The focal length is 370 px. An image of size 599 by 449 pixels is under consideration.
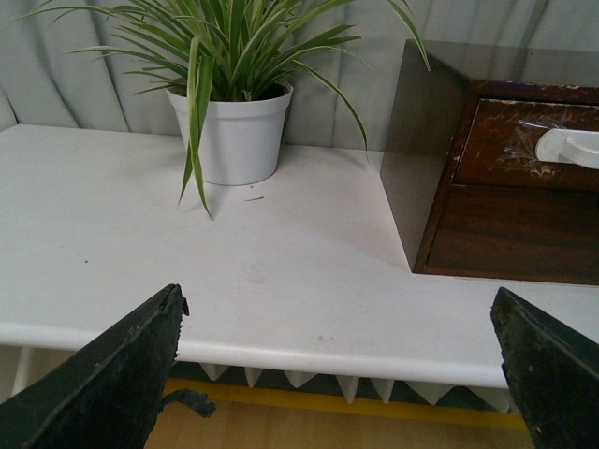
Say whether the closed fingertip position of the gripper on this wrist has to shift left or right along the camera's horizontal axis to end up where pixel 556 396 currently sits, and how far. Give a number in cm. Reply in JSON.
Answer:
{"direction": "right", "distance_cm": 4.4}

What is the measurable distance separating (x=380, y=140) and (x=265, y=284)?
41.6 centimetres

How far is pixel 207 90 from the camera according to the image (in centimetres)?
44.3

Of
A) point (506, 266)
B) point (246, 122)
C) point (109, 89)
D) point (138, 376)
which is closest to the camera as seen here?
point (138, 376)

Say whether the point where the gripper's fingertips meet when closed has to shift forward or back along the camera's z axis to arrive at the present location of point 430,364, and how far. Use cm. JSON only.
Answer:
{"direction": "forward", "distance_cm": 21.7}

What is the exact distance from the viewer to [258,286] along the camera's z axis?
38.7 cm

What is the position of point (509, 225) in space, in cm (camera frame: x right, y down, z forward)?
(20.9, -0.4, 36.9)

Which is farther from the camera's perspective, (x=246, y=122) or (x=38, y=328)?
(x=246, y=122)

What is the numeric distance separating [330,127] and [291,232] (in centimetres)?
29.4

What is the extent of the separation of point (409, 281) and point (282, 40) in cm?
36.4

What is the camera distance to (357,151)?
2.318ft

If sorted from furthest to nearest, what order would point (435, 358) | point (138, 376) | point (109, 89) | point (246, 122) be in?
1. point (109, 89)
2. point (246, 122)
3. point (435, 358)
4. point (138, 376)

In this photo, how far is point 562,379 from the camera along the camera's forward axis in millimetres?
76

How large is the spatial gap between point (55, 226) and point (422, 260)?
436 millimetres

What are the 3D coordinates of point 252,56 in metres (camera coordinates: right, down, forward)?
(-0.064, -0.233, 0.500)

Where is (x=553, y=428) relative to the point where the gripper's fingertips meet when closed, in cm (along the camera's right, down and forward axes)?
(4.4, 2.4, -2.3)

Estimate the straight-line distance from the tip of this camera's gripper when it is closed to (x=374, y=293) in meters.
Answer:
0.298

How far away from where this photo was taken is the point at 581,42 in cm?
56.9

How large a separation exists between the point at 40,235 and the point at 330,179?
40.3 cm

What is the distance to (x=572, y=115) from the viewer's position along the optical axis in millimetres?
310

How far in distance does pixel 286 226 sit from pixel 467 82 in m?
0.263

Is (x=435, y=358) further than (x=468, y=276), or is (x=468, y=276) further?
(x=468, y=276)

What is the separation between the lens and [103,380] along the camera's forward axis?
66 millimetres

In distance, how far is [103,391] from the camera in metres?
0.066

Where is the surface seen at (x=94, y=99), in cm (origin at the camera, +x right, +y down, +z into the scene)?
(-38.0, -24.1, 68.5)

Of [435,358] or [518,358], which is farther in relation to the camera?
[435,358]

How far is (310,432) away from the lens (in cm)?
97.2
